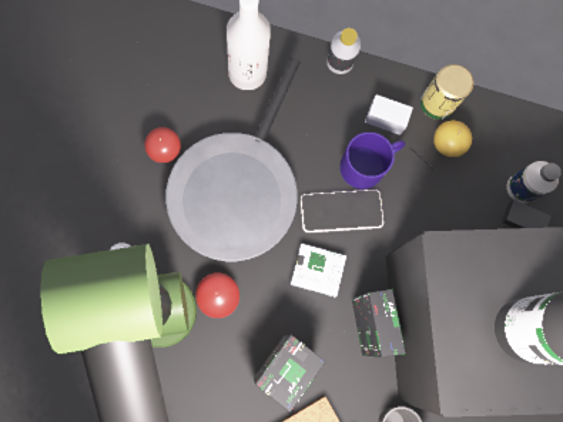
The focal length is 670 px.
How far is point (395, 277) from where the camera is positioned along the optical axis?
1188mm

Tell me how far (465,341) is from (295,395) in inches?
10.19

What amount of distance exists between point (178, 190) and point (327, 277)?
315 millimetres

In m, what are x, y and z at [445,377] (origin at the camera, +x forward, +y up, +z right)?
(0.969, -0.229, 0.226)

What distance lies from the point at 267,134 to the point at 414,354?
18.26 inches

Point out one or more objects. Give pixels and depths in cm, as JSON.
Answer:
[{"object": "phone", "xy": [341, 211], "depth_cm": 126.1}, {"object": "pan", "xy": [234, 190], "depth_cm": 126.1}]

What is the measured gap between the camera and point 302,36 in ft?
4.38

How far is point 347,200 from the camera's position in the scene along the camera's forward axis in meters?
1.27

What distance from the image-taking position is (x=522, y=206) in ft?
4.14

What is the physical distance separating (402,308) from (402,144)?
29.5 centimetres

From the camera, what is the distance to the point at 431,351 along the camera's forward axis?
0.99 metres

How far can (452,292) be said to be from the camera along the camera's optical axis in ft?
3.25

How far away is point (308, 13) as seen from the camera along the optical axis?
6.680 feet

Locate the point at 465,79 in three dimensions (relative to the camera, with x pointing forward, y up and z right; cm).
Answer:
(120.4, 23.6, 32.7)

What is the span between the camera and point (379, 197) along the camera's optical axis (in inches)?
50.02
